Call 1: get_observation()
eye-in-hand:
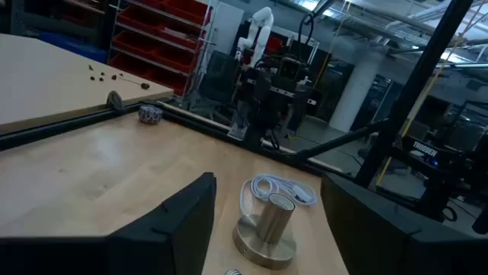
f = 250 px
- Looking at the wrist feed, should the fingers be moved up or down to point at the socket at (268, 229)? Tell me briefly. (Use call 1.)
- Down, as the camera sees it.
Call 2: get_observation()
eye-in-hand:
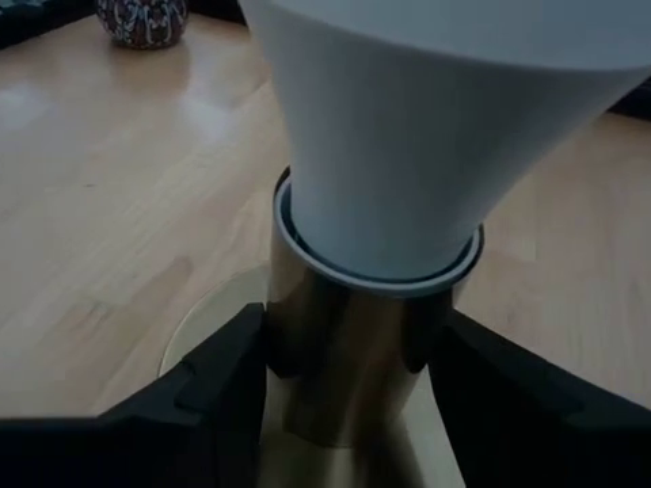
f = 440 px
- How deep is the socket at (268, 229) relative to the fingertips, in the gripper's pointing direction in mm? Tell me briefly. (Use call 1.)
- Roughly 190 mm.
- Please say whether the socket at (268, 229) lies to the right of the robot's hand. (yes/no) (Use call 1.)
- Yes
